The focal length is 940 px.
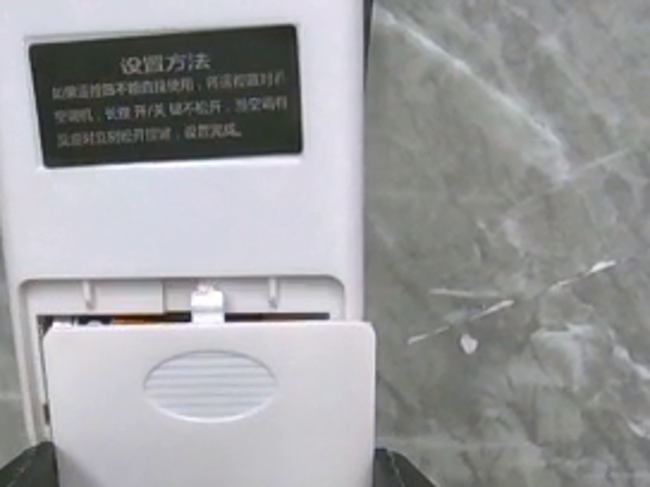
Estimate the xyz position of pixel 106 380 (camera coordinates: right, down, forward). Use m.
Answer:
(-0.033, 0.021, 0.138)

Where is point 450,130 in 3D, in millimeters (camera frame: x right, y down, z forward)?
(44, -39, 346)

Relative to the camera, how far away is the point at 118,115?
0.422 feet

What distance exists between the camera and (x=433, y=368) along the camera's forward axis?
0.336 metres

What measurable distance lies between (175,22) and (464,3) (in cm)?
24.3

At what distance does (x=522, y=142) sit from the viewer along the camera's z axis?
0.349 m

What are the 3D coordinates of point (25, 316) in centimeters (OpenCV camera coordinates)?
(-4.5, 1.1, 13.7)

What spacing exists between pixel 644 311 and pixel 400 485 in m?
0.253

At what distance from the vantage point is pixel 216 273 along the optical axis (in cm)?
13.6

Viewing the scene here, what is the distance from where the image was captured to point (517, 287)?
34.3cm

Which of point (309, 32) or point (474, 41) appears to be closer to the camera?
point (309, 32)

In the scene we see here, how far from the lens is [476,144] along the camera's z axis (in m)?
0.347

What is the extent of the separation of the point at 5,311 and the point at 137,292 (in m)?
0.197

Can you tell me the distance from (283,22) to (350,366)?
50mm

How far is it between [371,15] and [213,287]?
22.8 cm

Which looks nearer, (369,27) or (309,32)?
(309,32)

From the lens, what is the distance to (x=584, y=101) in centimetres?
35.4

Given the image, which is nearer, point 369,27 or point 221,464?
point 221,464

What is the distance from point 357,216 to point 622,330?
0.237m

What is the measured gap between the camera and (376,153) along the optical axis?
1.119 ft

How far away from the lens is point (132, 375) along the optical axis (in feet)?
0.454
